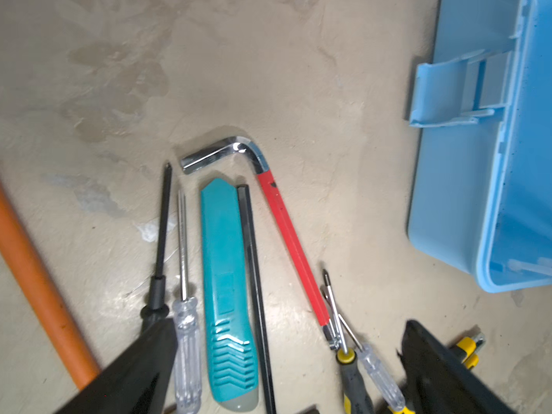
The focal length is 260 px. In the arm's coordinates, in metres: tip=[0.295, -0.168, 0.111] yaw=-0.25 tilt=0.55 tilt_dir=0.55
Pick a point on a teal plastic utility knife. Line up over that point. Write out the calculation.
Teal plastic utility knife: pixel (227, 284)
Spot straight below the gripper: (233, 259)
Error right in the image ≈ -0.004 m
Error up in the image ≈ -0.016 m
Image right, in the arm's axes = (cos(yaw), sin(yaw)) = (cos(-0.25), sin(-0.25)) = (0.969, -0.247)
Image up, in the arm's axes = (-sin(yaw), cos(yaw)) = (0.247, 0.969)
Move = error right × image right + error up × image up = -0.004 × (0.969, -0.247) + (-0.016) × (0.247, 0.969) = (-0.008, -0.015) m
New position = tip + move = (0.295, -0.168) + (-0.008, -0.015) = (0.287, -0.183) m
Length of the move = √((-0.008)² + (-0.015)²) = 0.017 m
Lined up to begin with (within 0.02 m)? 0.017 < 0.02, so yes
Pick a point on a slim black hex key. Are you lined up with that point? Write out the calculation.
Slim black hex key: pixel (255, 284)
Spot straight below the gripper: (233, 259)
Error right in the image ≈ 0.017 m
Error up in the image ≈ -0.021 m
Image right, in the arm's axes = (cos(yaw), sin(yaw)) = (cos(-0.25), sin(-0.25)) = (0.969, -0.247)
Image up, in the arm's axes = (-sin(yaw), cos(yaw)) = (0.247, 0.969)
Move = error right × image right + error up × image up = 0.017 × (0.969, -0.247) + (-0.021) × (0.247, 0.969) = (0.011, -0.025) m
New position = tip + move = (0.295, -0.168) + (0.011, -0.025) = (0.306, -0.193) m
Length of the move = √(0.011² + (-0.025)²) = 0.027 m
Lined up (within 0.02 m)? 0.027 ≥ 0.02, so no
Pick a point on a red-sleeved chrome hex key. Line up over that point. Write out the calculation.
Red-sleeved chrome hex key: pixel (283, 224)
Spot straight below the gripper: (233, 259)
Error right in the image ≈ 0.037 m
Error up in the image ≈ 0.019 m
Image right, in the arm's axes = (cos(yaw), sin(yaw)) = (cos(-0.25), sin(-0.25)) = (0.969, -0.247)
Image up, in the arm's axes = (-sin(yaw), cos(yaw)) = (0.247, 0.969)
Move = error right × image right + error up × image up = 0.037 × (0.969, -0.247) + 0.019 × (0.247, 0.969) = (0.041, 0.009) m
New position = tip + move = (0.295, -0.168) + (0.041, 0.009) = (0.336, -0.159) m
Length of the move = √(0.041² + 0.009²) = 0.042 m
Lined up to begin with (within 0.02 m)? 0.042 ≥ 0.02, so no
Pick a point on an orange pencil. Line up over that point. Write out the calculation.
Orange pencil: pixel (9, 244)
Spot straight below the gripper: (233, 259)
Error right in the image ≈ -0.112 m
Error up in the image ≈ 0.021 m
Image right, in the arm's axes = (cos(yaw), sin(yaw)) = (cos(-0.25), sin(-0.25)) = (0.969, -0.247)
Image up, in the arm's axes = (-sin(yaw), cos(yaw)) = (0.247, 0.969)
Move = error right × image right + error up × image up = -0.112 × (0.969, -0.247) + 0.021 × (0.247, 0.969) = (-0.103, 0.048) m
New position = tip + move = (0.295, -0.168) + (-0.103, 0.048) = (0.192, -0.120) m
Length of the move = √((-0.103)² + 0.048²) = 0.114 m
Lined up to begin with (within 0.02 m)? 0.114 ≥ 0.02, so no
